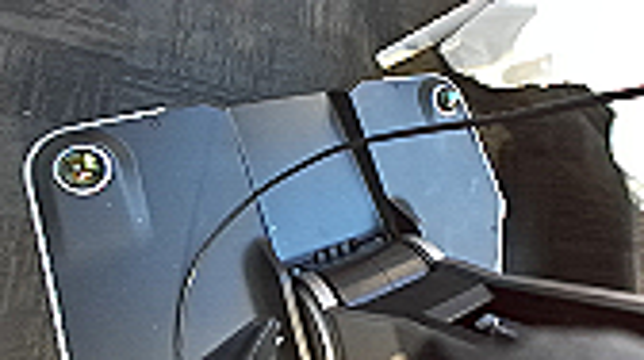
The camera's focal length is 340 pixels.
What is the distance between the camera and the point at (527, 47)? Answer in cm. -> 56 cm
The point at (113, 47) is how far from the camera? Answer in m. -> 0.63 m
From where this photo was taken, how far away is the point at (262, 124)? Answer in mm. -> 465 mm
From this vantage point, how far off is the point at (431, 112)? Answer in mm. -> 563 mm
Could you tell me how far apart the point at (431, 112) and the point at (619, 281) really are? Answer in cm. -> 119 cm
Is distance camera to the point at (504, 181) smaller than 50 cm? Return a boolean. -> false
